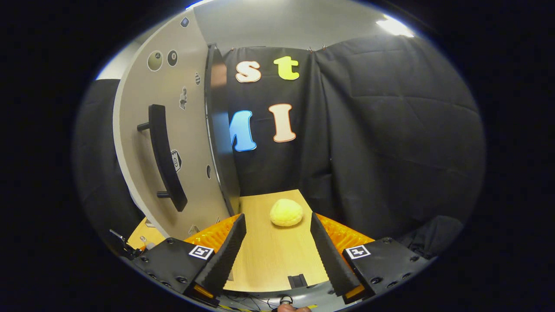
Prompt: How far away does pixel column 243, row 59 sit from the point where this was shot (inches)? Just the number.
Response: 30.7

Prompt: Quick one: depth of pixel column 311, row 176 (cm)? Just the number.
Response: 103.8

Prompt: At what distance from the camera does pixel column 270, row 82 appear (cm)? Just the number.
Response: 89.1

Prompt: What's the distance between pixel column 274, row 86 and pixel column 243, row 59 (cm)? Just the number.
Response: 36.9

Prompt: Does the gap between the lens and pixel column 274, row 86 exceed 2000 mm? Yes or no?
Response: no

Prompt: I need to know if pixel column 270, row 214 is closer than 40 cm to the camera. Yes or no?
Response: no

